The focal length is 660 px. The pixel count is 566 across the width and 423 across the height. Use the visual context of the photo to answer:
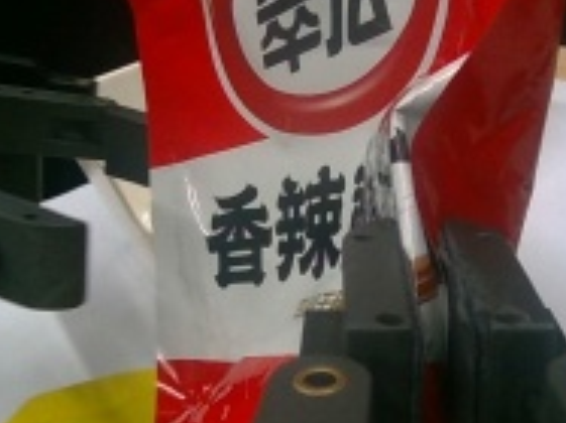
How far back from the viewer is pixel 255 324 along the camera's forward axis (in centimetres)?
17.7

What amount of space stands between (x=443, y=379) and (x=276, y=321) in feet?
0.28

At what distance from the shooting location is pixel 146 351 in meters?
0.31

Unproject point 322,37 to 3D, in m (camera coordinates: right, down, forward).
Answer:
(0.010, -0.041, 0.156)

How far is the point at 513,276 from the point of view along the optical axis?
0.280ft

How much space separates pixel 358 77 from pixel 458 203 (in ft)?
0.14

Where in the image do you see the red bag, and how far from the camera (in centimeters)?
(328,95), 15.7 centimeters

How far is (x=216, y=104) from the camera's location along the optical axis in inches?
7.07

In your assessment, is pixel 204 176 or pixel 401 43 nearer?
pixel 401 43

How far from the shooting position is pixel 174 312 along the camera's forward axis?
0.645 ft

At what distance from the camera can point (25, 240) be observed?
158 millimetres

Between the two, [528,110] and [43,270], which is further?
[43,270]

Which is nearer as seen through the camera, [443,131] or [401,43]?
[443,131]

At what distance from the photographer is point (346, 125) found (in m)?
0.15

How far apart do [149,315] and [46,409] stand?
7.4 cm

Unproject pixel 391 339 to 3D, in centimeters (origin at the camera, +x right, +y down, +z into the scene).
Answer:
(1.3, 1.5, 7.6)

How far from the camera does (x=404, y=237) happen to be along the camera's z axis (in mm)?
103

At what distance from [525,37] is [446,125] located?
1.9 cm
